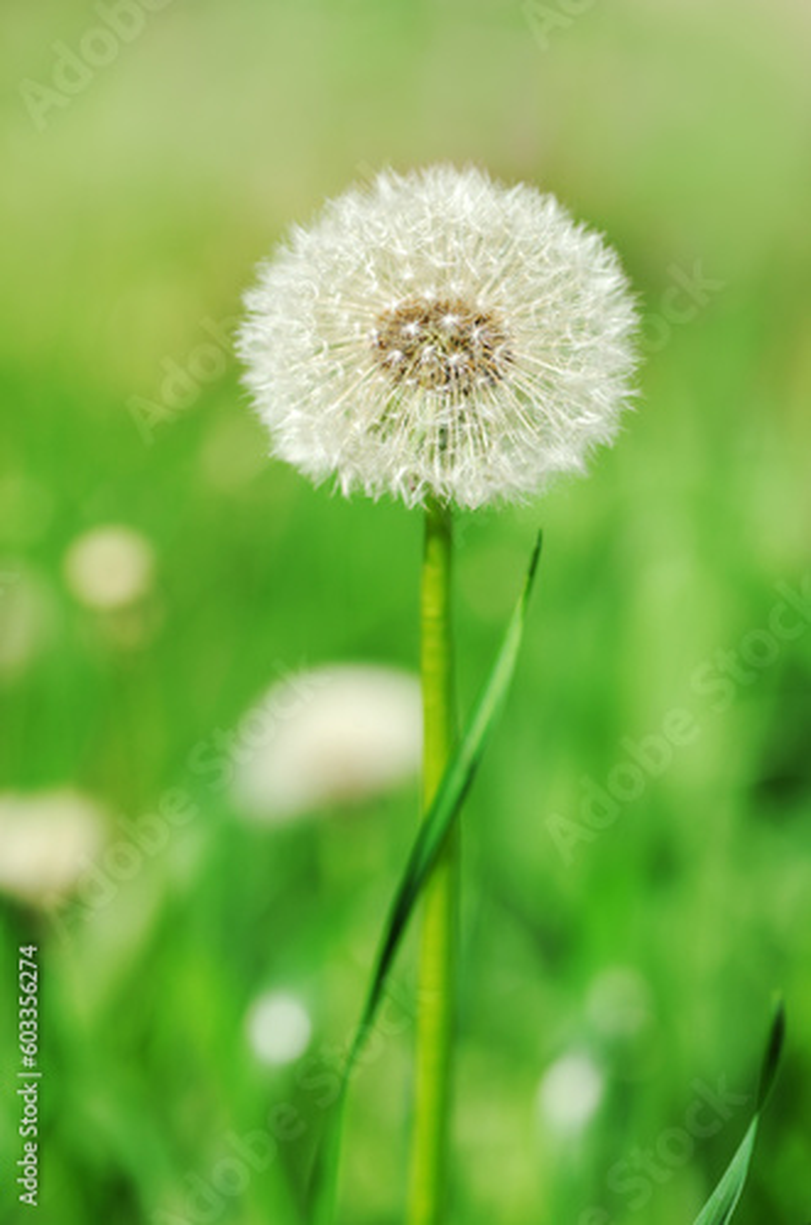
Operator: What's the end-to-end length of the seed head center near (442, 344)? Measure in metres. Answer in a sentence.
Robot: The longest side of the seed head center near (442, 344) is approximately 0.016 m.
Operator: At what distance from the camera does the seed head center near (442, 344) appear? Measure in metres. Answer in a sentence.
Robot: The distance between the lens and the seed head center near (442, 344) is 0.230 m.
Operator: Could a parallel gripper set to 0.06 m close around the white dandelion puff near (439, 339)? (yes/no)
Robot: yes
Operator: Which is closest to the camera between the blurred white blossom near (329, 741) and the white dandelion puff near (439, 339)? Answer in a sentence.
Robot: Between the blurred white blossom near (329, 741) and the white dandelion puff near (439, 339), the lens is nearest to the white dandelion puff.
